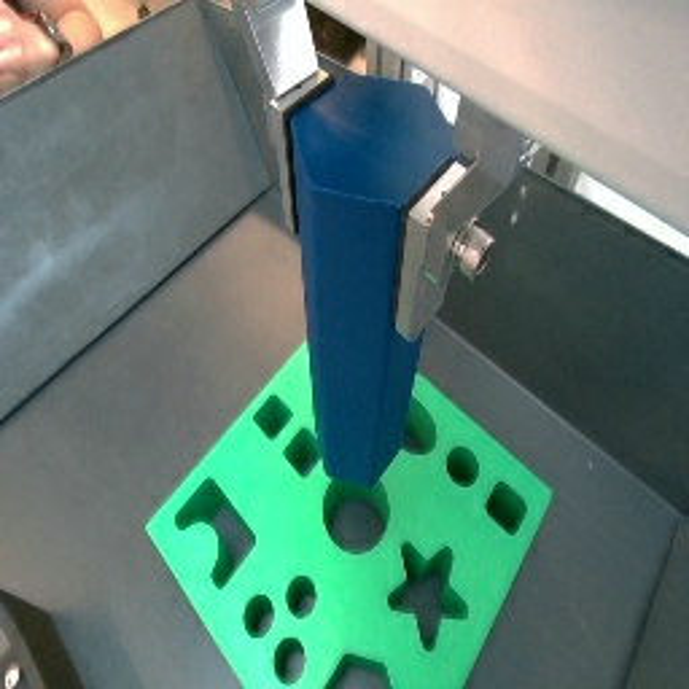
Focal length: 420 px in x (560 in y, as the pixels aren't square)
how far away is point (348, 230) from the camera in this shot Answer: 12.1 cm.
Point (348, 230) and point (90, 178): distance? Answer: 42.3 cm.
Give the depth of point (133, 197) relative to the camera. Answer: 46.7 cm.
